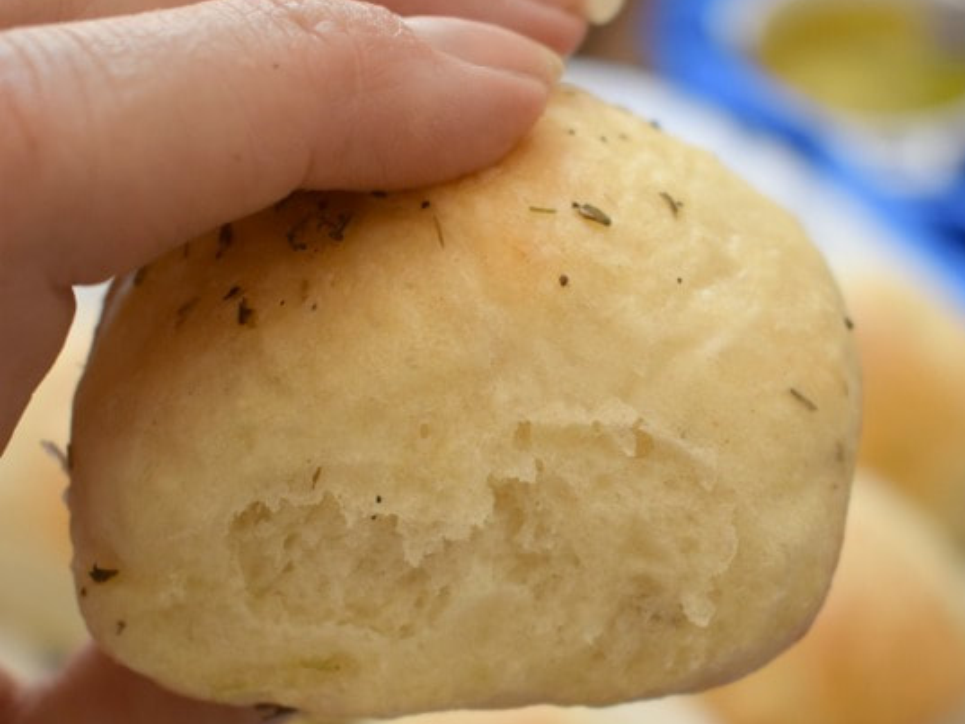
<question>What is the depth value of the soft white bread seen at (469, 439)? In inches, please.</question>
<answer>7.7</answer>
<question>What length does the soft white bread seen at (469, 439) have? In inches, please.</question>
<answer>2.7</answer>
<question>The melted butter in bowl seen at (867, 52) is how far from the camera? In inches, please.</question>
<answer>21.6</answer>
